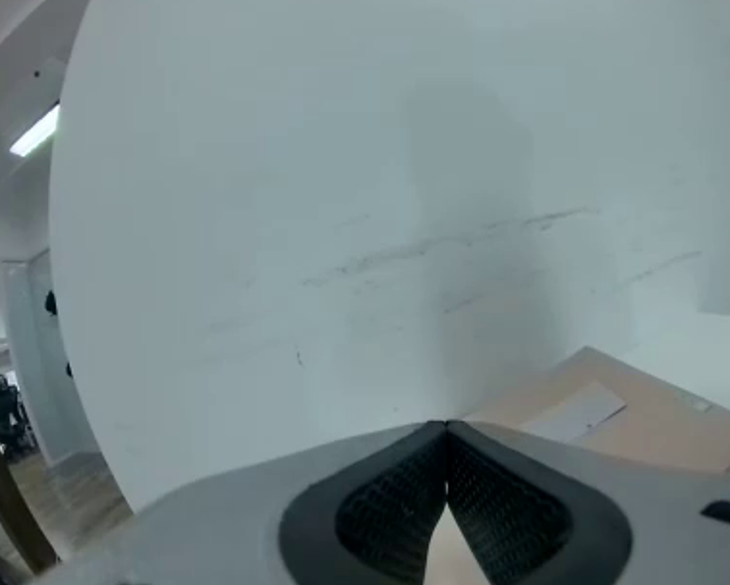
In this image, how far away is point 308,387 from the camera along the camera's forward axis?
495 mm

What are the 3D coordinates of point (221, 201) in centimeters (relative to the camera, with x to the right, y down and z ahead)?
(-25.7, -15.4, 50.0)

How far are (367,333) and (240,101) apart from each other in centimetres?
48.8

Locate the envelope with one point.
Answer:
(636, 416)

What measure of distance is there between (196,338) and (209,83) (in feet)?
1.586

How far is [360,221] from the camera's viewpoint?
0.479 m

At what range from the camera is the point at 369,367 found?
1.591ft

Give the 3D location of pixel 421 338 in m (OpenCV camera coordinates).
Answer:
(0.092, 0.078, 0.476)

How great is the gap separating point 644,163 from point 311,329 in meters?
0.776

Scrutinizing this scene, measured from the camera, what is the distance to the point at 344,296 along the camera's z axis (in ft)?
1.591

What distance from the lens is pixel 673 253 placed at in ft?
1.372

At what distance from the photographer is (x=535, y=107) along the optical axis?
44.1cm

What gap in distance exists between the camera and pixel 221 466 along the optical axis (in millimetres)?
515

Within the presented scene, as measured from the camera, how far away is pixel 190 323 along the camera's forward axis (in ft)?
1.679

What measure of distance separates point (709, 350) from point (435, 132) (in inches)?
34.17
